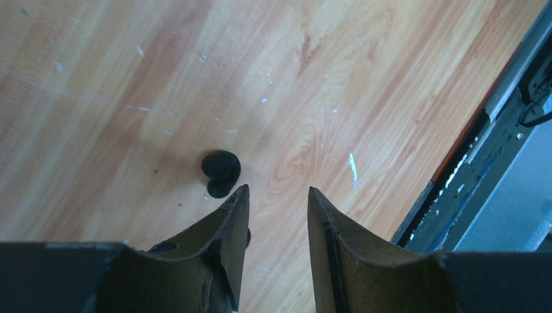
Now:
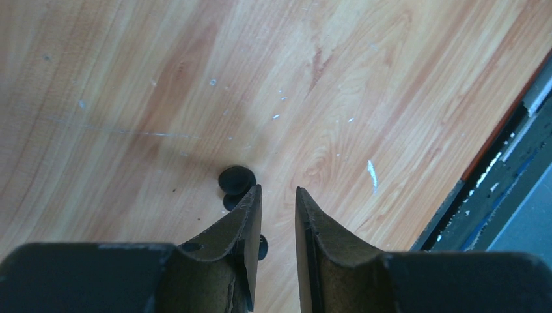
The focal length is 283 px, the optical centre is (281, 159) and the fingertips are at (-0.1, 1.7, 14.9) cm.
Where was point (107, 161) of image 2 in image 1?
[84, 133]
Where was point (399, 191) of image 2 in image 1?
[377, 187]
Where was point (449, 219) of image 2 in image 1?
[421, 218]
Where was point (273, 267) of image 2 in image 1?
[254, 260]
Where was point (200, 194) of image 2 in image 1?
[182, 178]
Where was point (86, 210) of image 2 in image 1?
[57, 188]
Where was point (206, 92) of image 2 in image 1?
[196, 68]
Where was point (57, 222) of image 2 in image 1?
[21, 198]
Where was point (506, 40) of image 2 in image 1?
[472, 47]
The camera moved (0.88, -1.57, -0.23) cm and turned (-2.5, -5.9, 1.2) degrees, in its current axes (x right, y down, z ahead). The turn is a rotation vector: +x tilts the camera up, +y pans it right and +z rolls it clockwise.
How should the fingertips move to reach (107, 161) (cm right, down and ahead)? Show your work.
Match in image 1: (84, 133)
Lens distortion: small
Corrected for the turn = (84, 133) rotated by (2.5, 5.9, -1.2) degrees = (123, 126)
Parallax in y = 126 − 161 = -35 px
Pixels from centre = 126 − 159 = -33 px
Depth = (focal length × move down − pixels from centre × move ahead) ÷ parallax = (283 × (-1.57) − (-33) × (-0.23)) ÷ (-35) = (-444.31 − 7.59) ÷ (-35) = -451.9 ÷ (-35) = 12.9 cm
Right of the camera = (x − centre x) × depth ÷ focal length = (107 − 281) × 12.9 ÷ 283 = -7.9 cm
Down from the camera = (y − centre y) × depth ÷ focal length = (161 − 159) × 12.9 ÷ 283 = 0.1 cm
From the fingertips = (right, down, depth) − fingertips = (-7.9, 0.1, 12.9) − (-0.1, 1.7, 14.9) = (-7.8, -1.6, -2.0) cm
Between the fingers? no
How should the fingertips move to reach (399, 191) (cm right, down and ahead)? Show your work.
Match in image 1: (377, 187)
Lens distortion: small
Corrected for the turn = (377, 187) rotated by (2.5, 5.9, -1.2) degrees = (411, 173)
Parallax in y = 173 − 191 = -18 px
Pixels from centre = 173 − 159 = 14 px
Depth = (focal length × move down − pixels from centre × move ahead) ÷ parallax = (283 × (-1.57) − 14 × (-0.23)) ÷ (-18) = (-444.31 − (-3.22)) ÷ (-18) = -441.09 ÷ (-18) = 24.5 cm
Right of the camera = (x − centre x) × depth ÷ focal length = (399 − 281) × 24.5 ÷ 283 = 10.2 cm
Down from the camera = (y − centre y) × depth ÷ focal length = (191 − 159) × 24.5 ÷ 283 = 2.8 cm
From the fingertips = (right, down, depth) − fingertips = (10.2, 2.8, 24.5) − (-0.1, 1.7, 14.9) = (10.3, 1.1, 9.6) cm
Between the fingers? no
